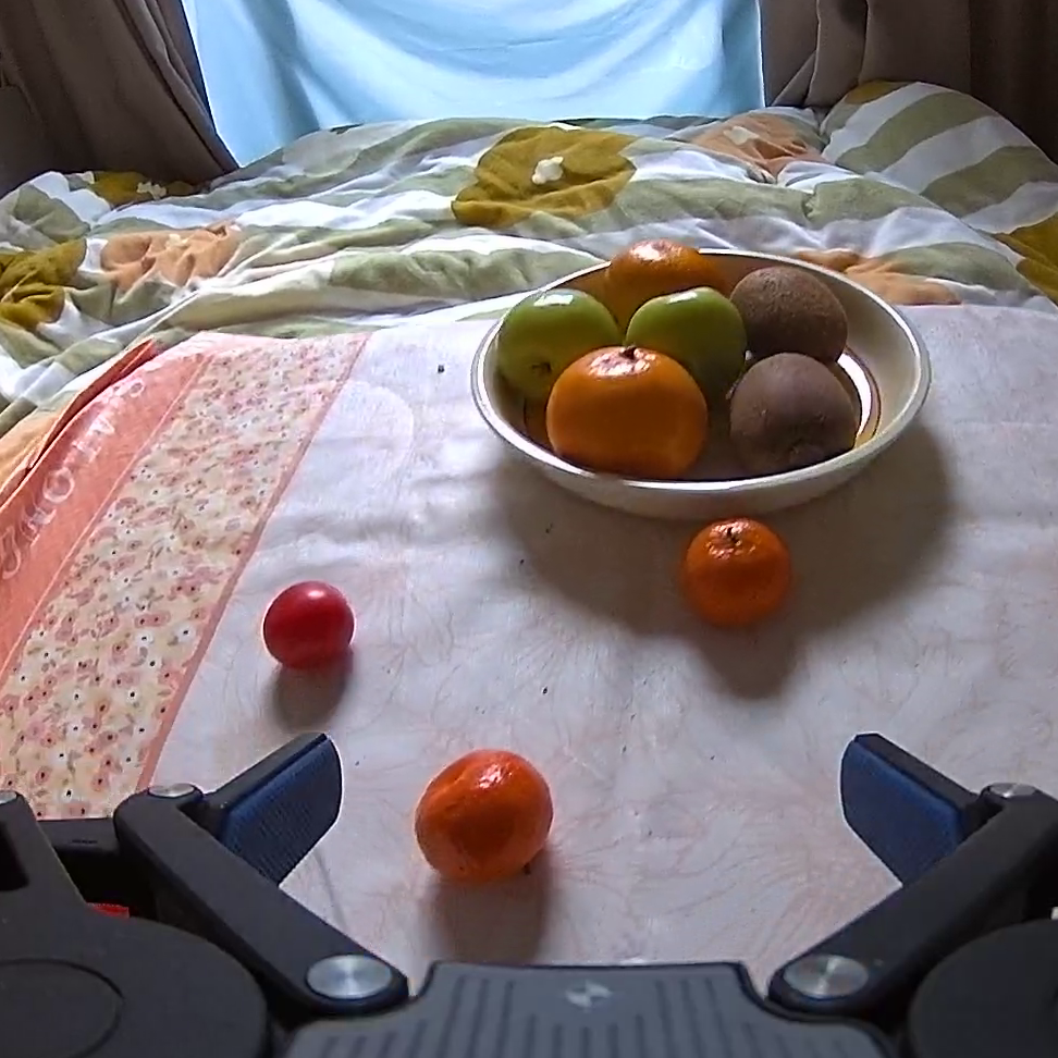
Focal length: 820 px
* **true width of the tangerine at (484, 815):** 0.037 metres.
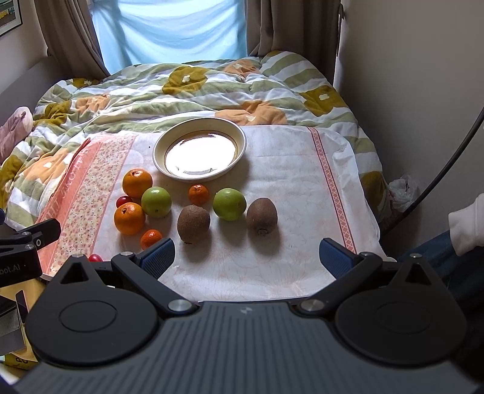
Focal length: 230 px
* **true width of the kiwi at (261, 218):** 0.049 metres.
